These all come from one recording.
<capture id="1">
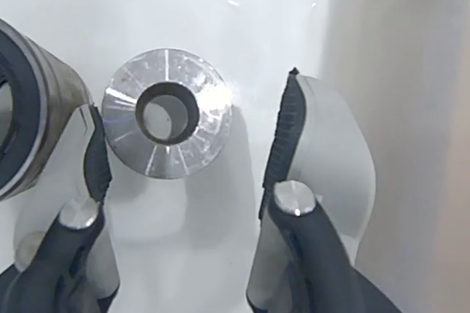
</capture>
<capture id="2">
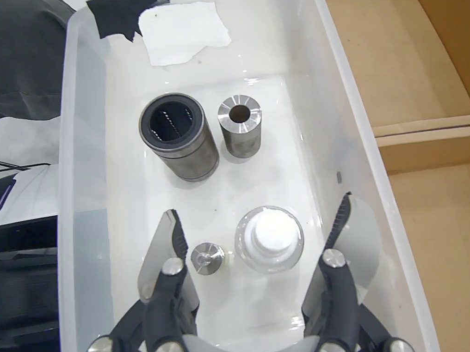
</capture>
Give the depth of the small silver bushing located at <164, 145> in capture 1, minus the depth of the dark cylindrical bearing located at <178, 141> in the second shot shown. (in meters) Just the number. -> -0.045
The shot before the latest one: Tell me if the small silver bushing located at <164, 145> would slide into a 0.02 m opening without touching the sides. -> No
